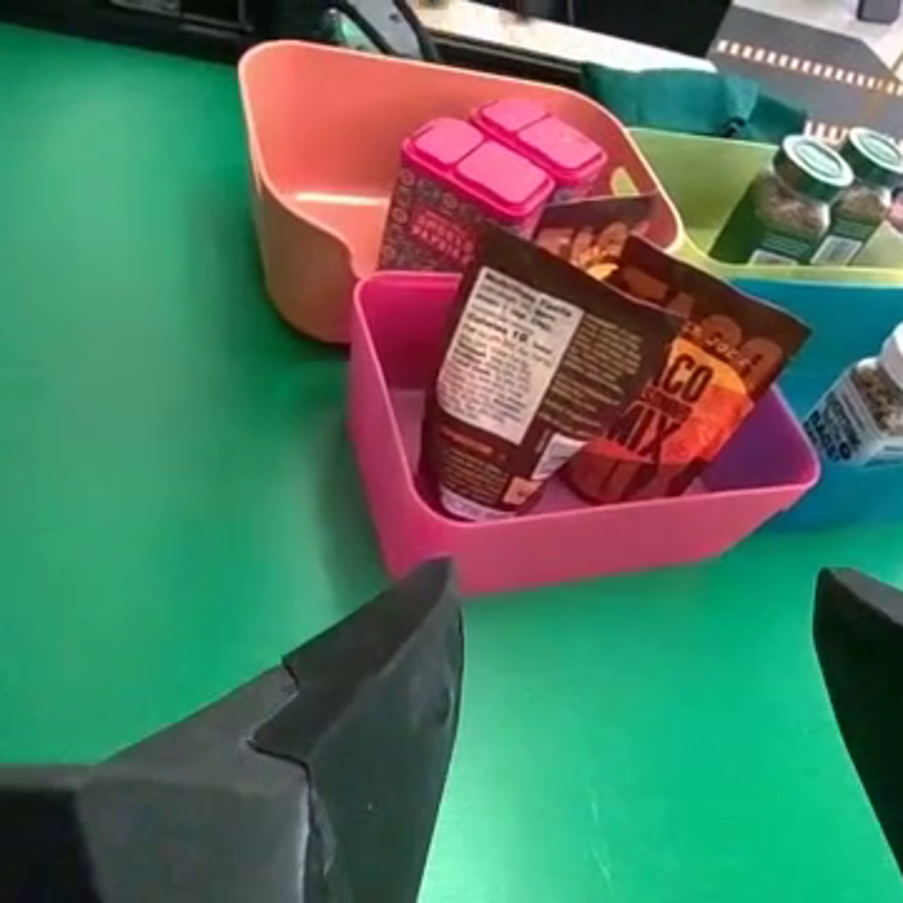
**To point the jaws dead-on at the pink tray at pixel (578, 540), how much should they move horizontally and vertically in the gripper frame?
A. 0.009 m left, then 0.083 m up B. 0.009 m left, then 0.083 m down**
B

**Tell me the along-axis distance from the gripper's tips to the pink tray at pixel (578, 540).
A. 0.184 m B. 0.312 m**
A

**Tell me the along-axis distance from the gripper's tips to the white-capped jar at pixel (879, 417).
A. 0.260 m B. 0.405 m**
A

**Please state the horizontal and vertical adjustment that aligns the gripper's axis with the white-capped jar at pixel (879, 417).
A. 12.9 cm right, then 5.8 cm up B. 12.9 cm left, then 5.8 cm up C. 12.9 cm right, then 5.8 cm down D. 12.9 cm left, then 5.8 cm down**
C

